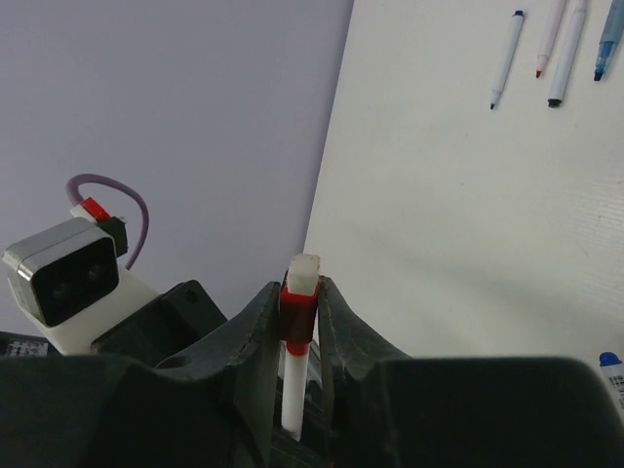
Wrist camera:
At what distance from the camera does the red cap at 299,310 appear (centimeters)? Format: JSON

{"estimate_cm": 12.9}

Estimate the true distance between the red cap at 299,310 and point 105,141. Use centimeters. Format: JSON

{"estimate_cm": 64.6}

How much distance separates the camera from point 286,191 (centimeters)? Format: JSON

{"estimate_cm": 77.3}

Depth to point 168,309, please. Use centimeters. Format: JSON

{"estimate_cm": 21.2}

